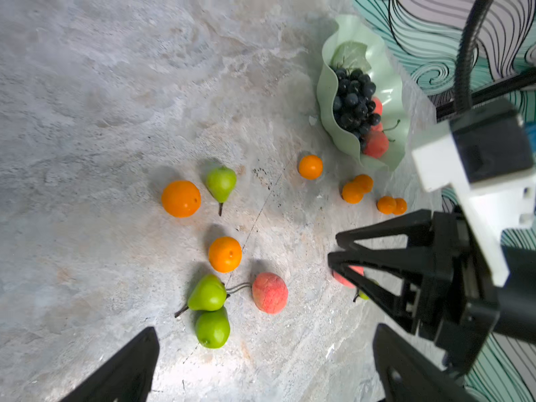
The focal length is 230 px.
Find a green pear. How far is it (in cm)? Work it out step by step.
Position in the image: (212, 328)
Edges: (196, 333), (229, 325)
Size in the image = √((229 - 196)² + (333 - 325)²) = 34 px
Actual size ≈ 2.9 cm
Depth = focal length · actual size / size in the image = 230 · 2.9 / 34 = 19.6 cm
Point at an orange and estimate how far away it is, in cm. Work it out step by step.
Position in the image: (181, 194)
Edges: (168, 212), (194, 185)
Size in the image = √((194 - 168)² + (212 - 185)²) = 37 px
Actual size ≈ 3.1 cm
Depth = focal length · actual size / size in the image = 230 · 3.1 / 37 = 19.3 cm
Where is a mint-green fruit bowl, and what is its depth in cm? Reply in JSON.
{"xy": [353, 31], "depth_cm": 34.9}
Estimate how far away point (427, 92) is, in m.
0.724
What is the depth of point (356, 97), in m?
0.311
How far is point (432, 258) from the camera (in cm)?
14.8
